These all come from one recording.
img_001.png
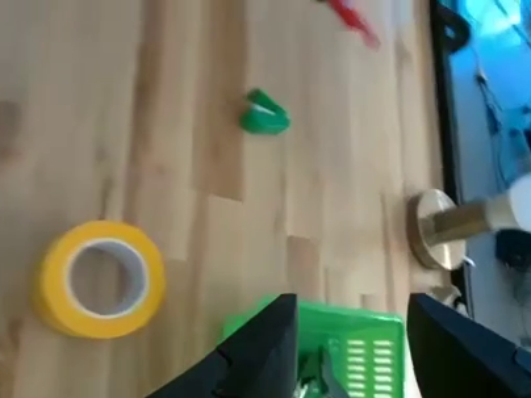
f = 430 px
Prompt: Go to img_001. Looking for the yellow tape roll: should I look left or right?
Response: Left

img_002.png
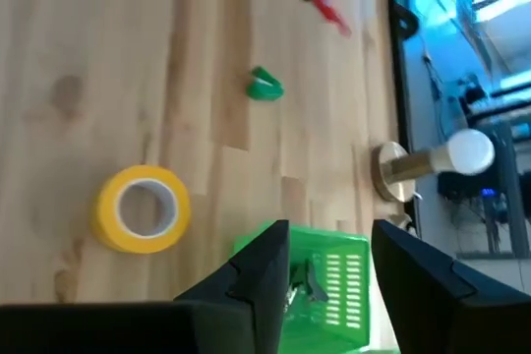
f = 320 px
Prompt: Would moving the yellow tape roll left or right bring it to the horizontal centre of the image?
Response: Right

